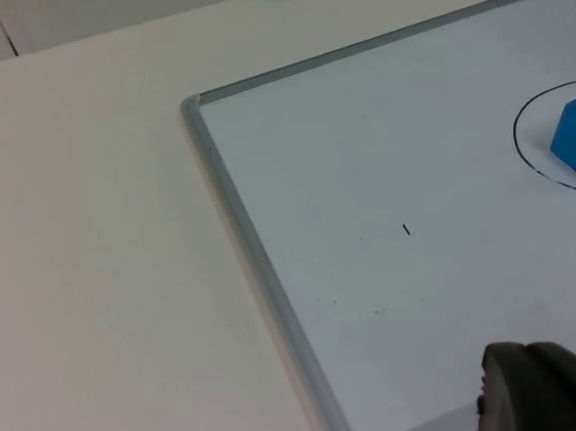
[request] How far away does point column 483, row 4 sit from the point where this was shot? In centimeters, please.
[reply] 67 centimeters
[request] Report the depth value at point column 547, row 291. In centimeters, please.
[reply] 44 centimeters
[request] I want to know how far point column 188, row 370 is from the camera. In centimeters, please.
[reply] 42 centimeters
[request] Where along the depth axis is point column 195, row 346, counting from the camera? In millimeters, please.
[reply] 436 millimeters
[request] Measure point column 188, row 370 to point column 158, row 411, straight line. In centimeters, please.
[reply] 3 centimeters
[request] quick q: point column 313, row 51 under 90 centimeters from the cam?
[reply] yep
